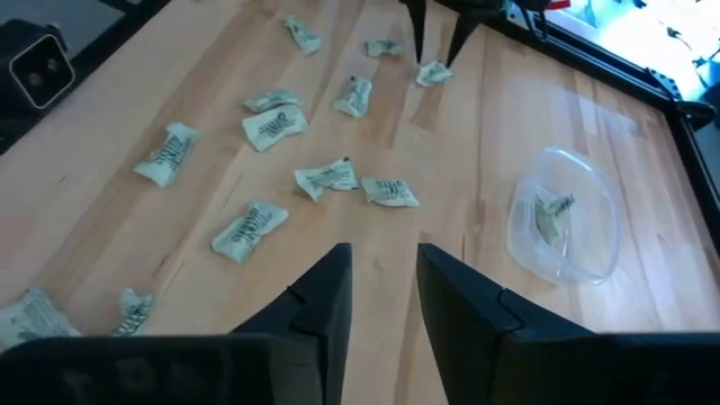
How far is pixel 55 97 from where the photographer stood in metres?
0.28

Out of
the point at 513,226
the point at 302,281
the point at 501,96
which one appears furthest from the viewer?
the point at 501,96

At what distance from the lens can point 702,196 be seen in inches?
19.93

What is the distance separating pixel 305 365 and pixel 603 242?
456 mm

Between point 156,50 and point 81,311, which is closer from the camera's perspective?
point 81,311

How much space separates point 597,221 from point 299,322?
46.0 centimetres

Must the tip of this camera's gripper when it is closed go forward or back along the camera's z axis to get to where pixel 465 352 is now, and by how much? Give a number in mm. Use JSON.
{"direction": "back", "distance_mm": 37}

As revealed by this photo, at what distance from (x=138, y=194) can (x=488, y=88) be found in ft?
1.39

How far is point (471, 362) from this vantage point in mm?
69

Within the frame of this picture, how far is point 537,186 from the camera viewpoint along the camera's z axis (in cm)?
40.1

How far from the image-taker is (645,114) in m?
0.59

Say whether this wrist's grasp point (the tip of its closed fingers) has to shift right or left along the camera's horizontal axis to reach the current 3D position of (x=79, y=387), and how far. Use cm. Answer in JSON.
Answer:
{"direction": "left", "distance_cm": 3.9}

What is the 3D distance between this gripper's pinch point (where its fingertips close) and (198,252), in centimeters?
19.9

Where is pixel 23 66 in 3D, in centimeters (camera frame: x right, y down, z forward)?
(-22.4, -8.9, 24.3)

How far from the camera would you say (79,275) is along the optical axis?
23.2 centimetres

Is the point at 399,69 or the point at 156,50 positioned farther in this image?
the point at 399,69

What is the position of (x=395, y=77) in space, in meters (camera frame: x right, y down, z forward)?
(0.045, -0.146, 0.436)

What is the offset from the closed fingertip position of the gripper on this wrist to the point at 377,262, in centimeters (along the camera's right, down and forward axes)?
(0.6, 3.4, 19.6)

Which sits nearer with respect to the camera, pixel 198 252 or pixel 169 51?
pixel 198 252

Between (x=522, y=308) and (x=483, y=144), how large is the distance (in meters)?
0.39

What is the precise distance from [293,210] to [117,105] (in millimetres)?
170

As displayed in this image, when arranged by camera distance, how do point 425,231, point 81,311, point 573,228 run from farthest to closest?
1. point 573,228
2. point 425,231
3. point 81,311

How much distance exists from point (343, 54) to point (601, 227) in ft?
1.18

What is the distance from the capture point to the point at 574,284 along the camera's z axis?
1.185 feet

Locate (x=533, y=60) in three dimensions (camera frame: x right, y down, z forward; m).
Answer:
(0.273, -0.216, 0.564)

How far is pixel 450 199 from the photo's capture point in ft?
1.20

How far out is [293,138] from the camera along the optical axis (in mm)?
341
